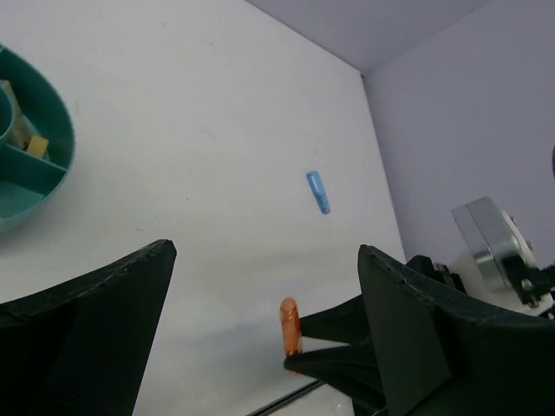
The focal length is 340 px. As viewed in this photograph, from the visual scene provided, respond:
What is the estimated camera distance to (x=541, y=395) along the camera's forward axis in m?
0.050

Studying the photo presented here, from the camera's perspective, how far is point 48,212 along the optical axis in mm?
328

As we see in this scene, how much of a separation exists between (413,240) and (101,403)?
882mm

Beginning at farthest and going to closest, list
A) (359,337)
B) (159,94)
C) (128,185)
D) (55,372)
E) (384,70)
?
(384,70), (159,94), (128,185), (359,337), (55,372)

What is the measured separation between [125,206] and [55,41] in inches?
7.85

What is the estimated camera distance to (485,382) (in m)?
0.060

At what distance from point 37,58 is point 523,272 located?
465mm

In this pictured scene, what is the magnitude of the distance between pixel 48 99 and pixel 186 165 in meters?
0.195

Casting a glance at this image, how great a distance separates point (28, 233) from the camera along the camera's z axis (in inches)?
12.25

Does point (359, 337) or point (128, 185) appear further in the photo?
point (128, 185)

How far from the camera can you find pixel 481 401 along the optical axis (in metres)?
0.063

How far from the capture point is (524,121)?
71.8 centimetres

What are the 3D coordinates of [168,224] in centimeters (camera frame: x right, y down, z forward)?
(-13.3, 1.7, 41.6)

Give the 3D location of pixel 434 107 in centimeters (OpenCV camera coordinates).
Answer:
(39.3, -26.0, 85.0)

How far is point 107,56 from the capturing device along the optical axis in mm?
414

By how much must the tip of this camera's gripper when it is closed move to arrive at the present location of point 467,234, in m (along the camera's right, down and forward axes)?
(0.114, -0.003, 0.042)

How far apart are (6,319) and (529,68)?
93.4cm

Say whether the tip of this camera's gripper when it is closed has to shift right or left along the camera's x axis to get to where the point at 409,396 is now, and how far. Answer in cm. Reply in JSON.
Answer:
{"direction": "right", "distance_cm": 4.1}

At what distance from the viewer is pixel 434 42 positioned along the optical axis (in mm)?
854

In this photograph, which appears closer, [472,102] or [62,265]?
[62,265]

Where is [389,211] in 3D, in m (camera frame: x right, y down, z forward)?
(0.283, 0.000, 0.857)

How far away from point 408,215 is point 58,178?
0.806 meters

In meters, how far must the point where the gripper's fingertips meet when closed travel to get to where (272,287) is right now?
0.373

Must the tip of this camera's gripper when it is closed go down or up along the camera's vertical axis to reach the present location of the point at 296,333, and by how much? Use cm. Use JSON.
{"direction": "down", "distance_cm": 7.0}

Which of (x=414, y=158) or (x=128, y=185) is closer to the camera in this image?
(x=128, y=185)

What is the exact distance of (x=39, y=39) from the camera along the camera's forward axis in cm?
36.3

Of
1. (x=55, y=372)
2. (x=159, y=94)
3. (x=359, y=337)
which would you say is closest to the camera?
(x=55, y=372)
